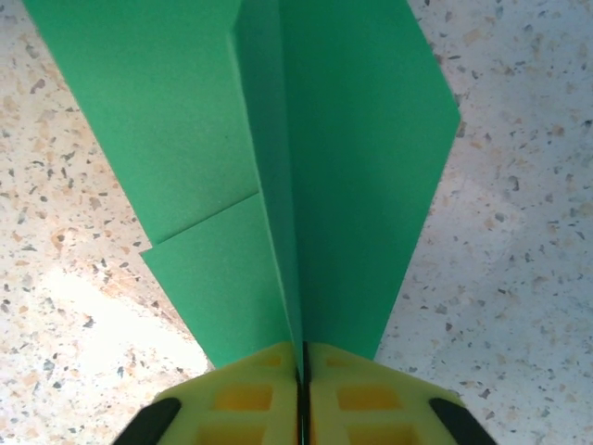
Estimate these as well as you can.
pixel <476, 227> observed depth	105 millimetres.
pixel <496, 84> / pixel <476, 227> distance	41 millimetres.
depth to pixel <496, 84>	102 millimetres.
viewer distance to pixel <66, 221>	103 millimetres.
pixel <137, 123> observed depth	95 millimetres.
straight-line distance pixel <243, 153> to pixel <66, 221>	55 millimetres.
distance from camera to pixel <243, 153>	97 millimetres.
pixel <112, 43> observed depth	93 millimetres.
